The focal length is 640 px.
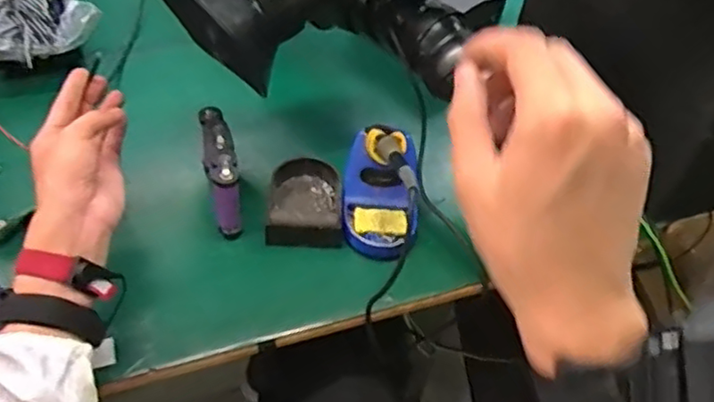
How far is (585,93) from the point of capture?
0.276 m

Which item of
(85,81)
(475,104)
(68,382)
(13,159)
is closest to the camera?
(475,104)

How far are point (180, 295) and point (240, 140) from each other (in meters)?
0.232

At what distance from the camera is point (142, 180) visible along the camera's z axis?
2.610 ft

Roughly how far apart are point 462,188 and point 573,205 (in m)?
0.053

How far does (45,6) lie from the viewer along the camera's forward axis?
842mm

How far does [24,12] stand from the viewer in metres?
0.826

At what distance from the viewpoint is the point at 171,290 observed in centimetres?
63.4

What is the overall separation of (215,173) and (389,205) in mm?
186

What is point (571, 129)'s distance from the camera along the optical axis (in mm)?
265

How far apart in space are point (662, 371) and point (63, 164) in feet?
1.493

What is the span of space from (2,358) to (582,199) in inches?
16.04

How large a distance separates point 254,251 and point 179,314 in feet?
0.318

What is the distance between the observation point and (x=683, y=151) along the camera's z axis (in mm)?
638

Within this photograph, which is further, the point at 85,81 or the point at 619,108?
the point at 85,81

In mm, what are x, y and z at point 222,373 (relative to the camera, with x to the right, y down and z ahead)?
(-254, 326, 1214)

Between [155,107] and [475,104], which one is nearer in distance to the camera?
[475,104]

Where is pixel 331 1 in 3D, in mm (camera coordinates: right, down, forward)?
(-25, -197, 635)

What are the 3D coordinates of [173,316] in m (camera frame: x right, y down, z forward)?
(-0.178, 0.112, 0.624)

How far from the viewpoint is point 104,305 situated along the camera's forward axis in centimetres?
51.5

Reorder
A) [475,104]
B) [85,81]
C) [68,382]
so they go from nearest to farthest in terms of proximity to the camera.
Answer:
1. [475,104]
2. [68,382]
3. [85,81]

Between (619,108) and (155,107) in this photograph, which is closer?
(619,108)

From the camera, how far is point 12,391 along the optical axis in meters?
0.441
